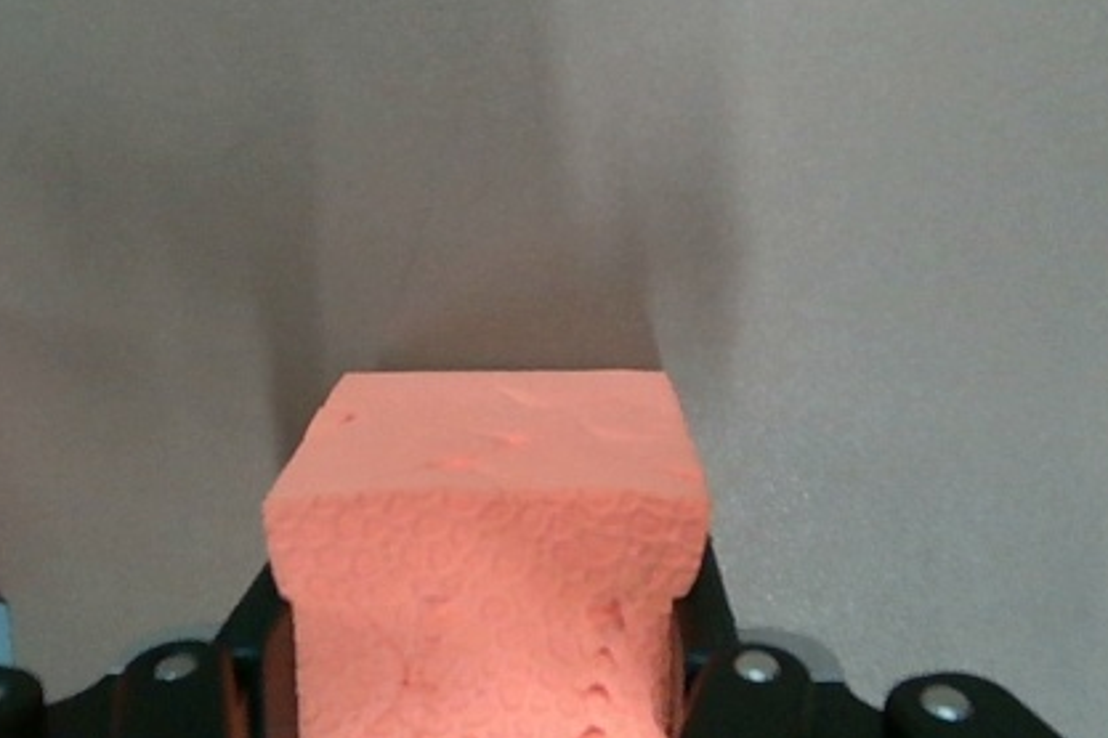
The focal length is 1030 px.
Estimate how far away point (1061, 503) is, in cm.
19.2
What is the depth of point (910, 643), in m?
0.196
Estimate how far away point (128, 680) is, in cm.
11.4
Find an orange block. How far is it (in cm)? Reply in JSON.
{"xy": [484, 598], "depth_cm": 13.2}
